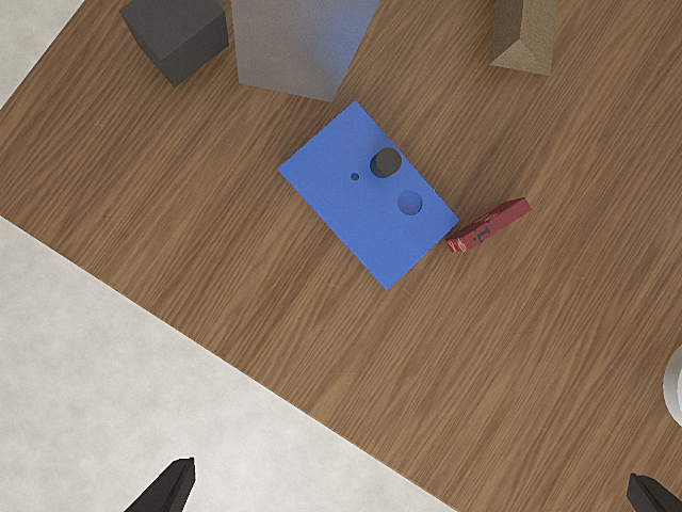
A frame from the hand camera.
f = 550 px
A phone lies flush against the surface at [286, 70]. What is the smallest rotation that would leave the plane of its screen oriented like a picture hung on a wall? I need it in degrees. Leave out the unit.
0
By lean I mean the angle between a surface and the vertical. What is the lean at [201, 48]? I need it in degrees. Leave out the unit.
0
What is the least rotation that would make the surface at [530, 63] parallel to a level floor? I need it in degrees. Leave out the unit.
90
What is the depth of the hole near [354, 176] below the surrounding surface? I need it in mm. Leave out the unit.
4
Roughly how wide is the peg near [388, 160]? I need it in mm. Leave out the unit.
20
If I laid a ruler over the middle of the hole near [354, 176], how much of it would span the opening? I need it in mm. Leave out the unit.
7
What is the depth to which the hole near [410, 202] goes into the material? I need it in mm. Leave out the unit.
4
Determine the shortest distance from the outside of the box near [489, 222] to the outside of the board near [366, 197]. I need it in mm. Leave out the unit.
4
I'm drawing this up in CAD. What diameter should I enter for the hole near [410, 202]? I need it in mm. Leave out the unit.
21
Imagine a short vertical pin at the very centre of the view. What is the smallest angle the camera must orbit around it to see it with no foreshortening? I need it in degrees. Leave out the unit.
81
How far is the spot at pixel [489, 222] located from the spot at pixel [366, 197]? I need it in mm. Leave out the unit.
98
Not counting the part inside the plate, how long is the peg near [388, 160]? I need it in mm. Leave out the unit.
23
